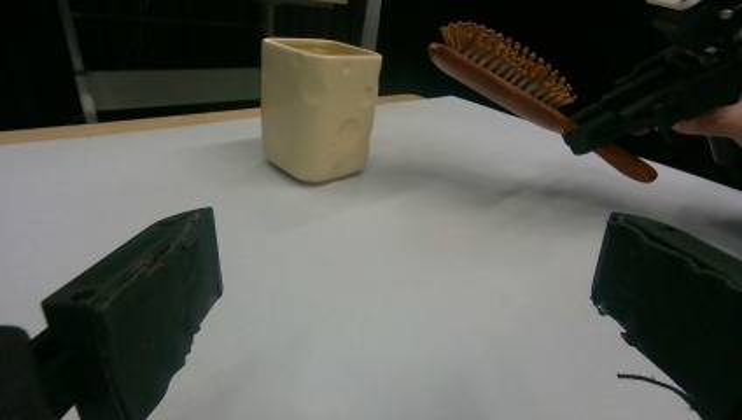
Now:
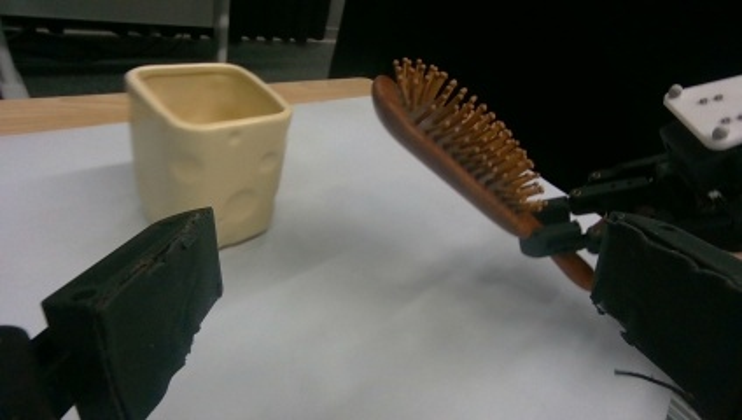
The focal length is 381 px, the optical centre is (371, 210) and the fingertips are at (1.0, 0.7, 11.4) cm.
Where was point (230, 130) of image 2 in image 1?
[344, 60]
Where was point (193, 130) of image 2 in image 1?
[319, 57]
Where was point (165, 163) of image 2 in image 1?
[296, 93]
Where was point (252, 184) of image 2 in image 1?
[357, 115]
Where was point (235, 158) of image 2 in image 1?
[346, 86]
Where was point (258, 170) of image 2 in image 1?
[361, 102]
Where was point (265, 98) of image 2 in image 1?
[358, 55]
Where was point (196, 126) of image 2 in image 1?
[321, 56]
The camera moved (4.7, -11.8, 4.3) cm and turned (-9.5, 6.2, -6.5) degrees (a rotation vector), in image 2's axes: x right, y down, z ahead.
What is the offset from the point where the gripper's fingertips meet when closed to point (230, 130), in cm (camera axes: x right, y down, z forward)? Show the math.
In image 1: (344, 60)
Lens distortion: small
Without the rotation = (344, 60) rotated by (9.5, -6.2, 6.5) degrees = (321, -26)
Disparity in y = -26 - 130 = -156 px
Pixels from centre = -26 - 210 = -236 px
Depth = (focal length × move down - pixels from centre × move ahead) / disparity = (381 × (-11.8) - (-236) × 4.3) / (-156) = (-4495.8 - (-1014.8)) / (-156) = -3481 / (-156) = 22.3 cm
Right of the camera = (x - centre x) × depth / focal length = (230 - 371) × 22.3 / 381 = -8.3 cm
Down from the camera = (y - centre y) × depth / focal length = (130 - 210) × 22.3 / 381 = -4.7 cm
From the fingertips = (right, down, depth) - fingertips = (-8.3, -4.7, 22.3) - (1.0, 0.7, 11.4) = (-9.3, -5.4, 10.9) cm
Would the fingertips close on that exact spot? no
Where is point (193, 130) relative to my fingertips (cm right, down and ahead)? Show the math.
In image 1: (319, 57)
Lens distortion: small
Without the rotation = (319, 57) rotated by (9.5, -6.2, 6.5) degrees = (293, -34)
Disparity in y = -34 - 130 = -164 px
Pixels from centre = -34 - 210 = -244 px
Depth = (focal length × move down - pixels from centre × move ahead) / disparity = (381 × (-11.8) - (-244) × 4.3) / (-164) = (-4495.8 - (-1049.2)) / (-164) = -3446.6 / (-164) = 21.0 cm
Right of the camera = (x - centre x) × depth / focal length = (193 - 371) × 21.0 / 381 = -9.8 cm
Down from the camera = (y - centre y) × depth / focal length = (130 - 210) × 21.0 / 381 = -4.4 cm
From the fingertips = (right, down, depth) - fingertips = (-9.8, -4.4, 21.0) - (1.0, 0.7, 11.4) = (-10.8, -5.1, 9.6) cm
Would the fingertips close on that exact spot? no
